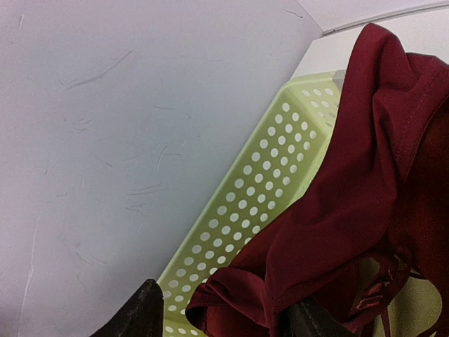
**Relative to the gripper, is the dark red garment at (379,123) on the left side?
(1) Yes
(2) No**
2

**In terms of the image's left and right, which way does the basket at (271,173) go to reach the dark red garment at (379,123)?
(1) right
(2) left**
1

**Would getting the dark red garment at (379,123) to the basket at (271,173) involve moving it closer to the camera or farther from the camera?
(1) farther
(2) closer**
1

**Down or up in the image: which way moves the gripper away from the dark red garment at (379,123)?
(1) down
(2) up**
1

